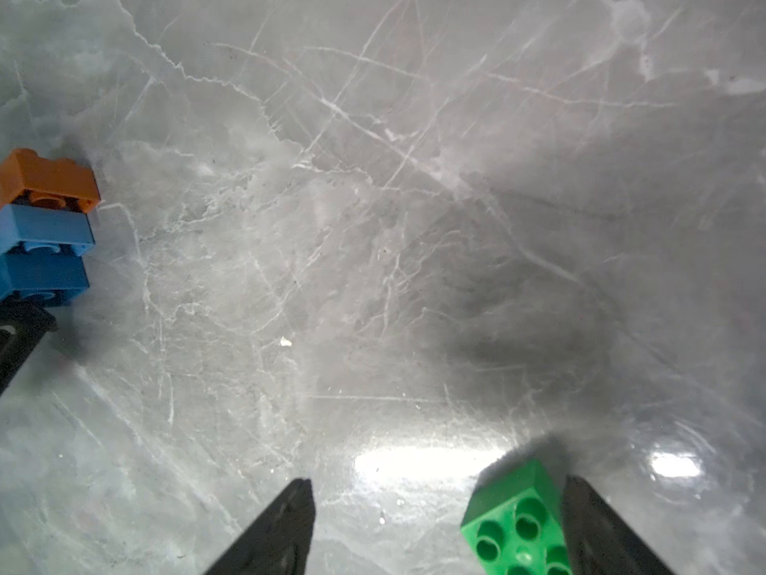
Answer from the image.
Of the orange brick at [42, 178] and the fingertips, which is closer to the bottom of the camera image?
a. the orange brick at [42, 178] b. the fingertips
b
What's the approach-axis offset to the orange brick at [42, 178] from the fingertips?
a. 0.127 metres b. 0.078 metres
a
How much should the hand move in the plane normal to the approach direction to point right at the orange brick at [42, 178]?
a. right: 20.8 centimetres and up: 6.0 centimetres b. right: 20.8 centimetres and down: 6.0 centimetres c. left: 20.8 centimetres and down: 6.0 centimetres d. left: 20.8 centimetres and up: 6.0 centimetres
d
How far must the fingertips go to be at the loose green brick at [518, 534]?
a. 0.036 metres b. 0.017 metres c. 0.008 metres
a
